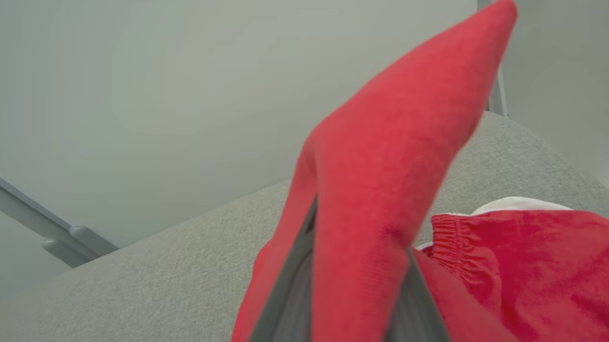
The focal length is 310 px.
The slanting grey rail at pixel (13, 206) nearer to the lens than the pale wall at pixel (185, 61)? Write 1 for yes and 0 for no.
0
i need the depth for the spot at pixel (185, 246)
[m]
Around 0.297 metres.
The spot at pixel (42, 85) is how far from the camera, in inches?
Close to 20.3 inches.
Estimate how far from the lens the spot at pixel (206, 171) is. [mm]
That's 674 millimetres.
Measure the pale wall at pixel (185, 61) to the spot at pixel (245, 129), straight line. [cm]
Roughly 15.9 centimetres.
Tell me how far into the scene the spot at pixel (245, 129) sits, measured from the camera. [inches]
24.2 inches, roughly.
